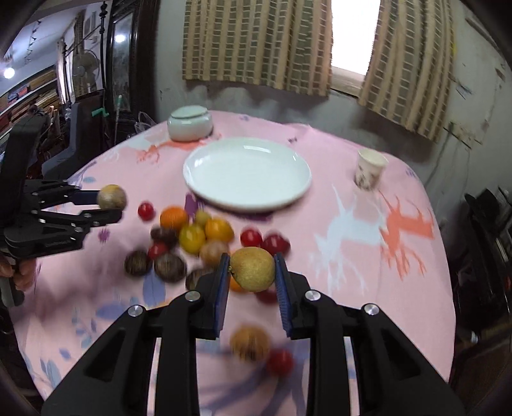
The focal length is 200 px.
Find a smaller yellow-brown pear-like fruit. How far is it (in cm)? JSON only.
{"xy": [252, 269], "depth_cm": 10.3}
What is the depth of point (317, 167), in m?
0.45
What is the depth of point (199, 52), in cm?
92.3
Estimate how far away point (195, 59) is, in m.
0.95
